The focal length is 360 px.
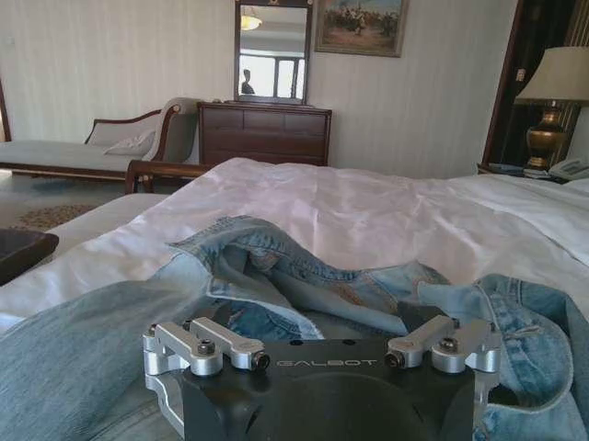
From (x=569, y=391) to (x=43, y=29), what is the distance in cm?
451.3

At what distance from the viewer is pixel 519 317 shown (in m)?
0.32

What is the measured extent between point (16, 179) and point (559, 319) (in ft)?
14.58

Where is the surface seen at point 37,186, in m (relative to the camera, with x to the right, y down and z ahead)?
(-2.420, -0.361, 3.371)

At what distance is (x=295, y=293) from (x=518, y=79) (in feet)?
12.07

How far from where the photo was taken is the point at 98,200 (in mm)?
3094

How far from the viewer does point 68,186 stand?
11.288ft

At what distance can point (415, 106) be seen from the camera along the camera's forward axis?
11.491ft

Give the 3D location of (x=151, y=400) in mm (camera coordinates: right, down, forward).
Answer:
(-92, 112, 230)

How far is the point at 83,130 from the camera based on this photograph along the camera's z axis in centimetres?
367.3

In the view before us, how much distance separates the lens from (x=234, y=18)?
130.01 inches

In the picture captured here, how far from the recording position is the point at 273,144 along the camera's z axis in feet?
10.43

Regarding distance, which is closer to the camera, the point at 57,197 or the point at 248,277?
the point at 248,277

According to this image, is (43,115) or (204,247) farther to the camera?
(43,115)

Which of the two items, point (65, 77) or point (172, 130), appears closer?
point (172, 130)

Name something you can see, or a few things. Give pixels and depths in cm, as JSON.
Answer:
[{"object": "jacket", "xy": [305, 276], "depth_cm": 56.7}]

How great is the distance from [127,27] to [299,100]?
1.74m

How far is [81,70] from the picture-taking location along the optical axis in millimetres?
3497
